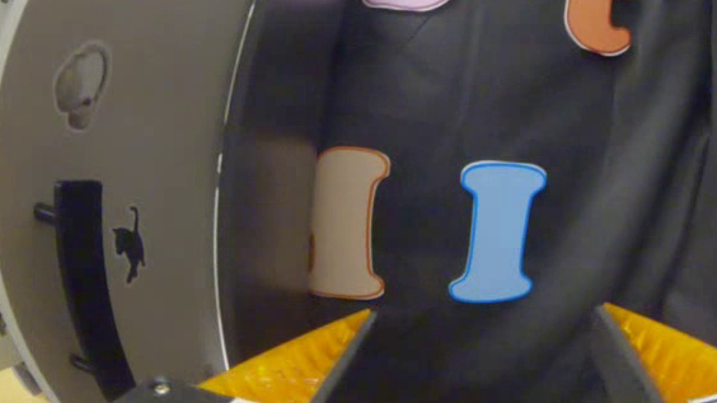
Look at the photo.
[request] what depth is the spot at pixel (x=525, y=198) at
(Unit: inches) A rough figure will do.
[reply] ~28 inches
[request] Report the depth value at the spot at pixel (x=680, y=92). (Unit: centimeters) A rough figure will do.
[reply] ~63 centimeters
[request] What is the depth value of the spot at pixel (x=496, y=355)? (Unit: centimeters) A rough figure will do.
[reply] ~79 centimeters
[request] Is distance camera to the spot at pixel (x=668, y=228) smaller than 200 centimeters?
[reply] yes
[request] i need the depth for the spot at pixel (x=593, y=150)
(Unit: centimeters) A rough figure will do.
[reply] ~69 centimeters
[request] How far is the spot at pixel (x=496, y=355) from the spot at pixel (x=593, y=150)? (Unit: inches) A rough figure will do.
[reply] ~21 inches
